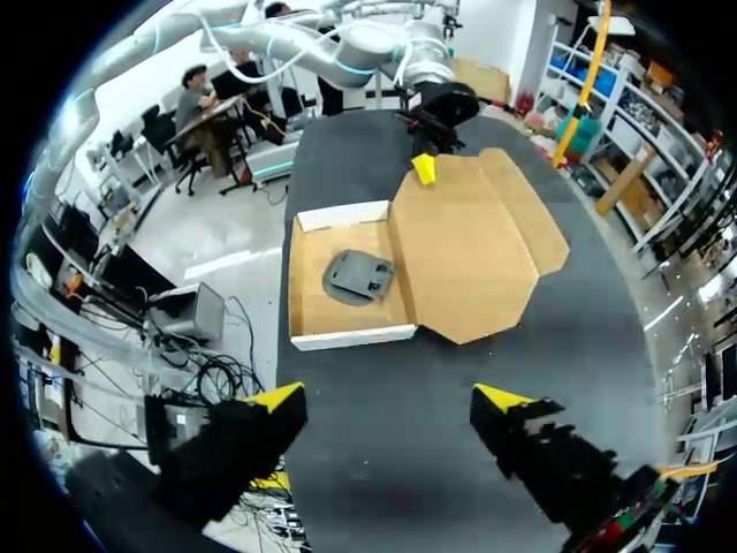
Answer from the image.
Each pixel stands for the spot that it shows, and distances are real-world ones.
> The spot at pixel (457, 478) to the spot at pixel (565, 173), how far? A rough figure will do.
2715 millimeters
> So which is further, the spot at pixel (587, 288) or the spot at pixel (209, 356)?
the spot at pixel (209, 356)
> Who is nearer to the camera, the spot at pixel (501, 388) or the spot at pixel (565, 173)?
the spot at pixel (501, 388)
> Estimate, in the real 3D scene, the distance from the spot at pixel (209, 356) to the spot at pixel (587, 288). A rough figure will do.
1336 millimeters
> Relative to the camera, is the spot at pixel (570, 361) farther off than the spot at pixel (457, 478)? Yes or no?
yes
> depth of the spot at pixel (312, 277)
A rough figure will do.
338 millimeters
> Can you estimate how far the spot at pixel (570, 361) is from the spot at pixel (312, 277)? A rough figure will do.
414 millimeters
